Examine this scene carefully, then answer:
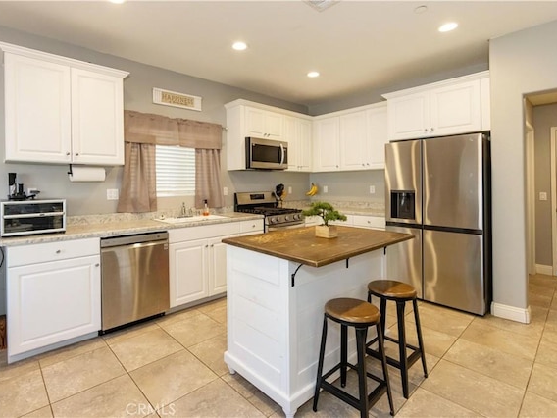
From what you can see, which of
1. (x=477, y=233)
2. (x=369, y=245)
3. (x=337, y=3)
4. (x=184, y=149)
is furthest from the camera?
(x=184, y=149)

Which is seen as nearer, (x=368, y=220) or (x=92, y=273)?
(x=92, y=273)

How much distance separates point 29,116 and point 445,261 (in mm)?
4060

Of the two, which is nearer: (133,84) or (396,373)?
(396,373)

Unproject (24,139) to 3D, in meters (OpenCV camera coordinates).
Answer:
(-2.06, -0.56, 2.54)

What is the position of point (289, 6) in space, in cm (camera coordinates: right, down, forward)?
(9, -157, 245)

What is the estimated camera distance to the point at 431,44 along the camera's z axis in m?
3.15

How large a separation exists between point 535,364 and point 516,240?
3.77ft

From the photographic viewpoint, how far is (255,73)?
3876mm

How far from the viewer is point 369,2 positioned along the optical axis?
242cm

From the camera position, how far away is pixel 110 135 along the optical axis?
2983 mm

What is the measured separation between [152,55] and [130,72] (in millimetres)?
335

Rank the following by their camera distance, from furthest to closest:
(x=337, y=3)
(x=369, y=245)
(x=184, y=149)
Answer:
(x=184, y=149)
(x=337, y=3)
(x=369, y=245)

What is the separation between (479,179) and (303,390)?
99.0 inches

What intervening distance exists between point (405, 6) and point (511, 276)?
2.63m

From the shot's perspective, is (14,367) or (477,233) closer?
(14,367)

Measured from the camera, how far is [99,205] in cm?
326

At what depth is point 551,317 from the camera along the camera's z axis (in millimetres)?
3103

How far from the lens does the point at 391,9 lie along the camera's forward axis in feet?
8.24

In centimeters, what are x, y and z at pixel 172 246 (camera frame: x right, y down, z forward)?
(-106, 38, 313)

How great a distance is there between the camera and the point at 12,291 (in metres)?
2.31

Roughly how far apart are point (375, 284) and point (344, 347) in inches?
18.6

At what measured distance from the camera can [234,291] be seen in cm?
217
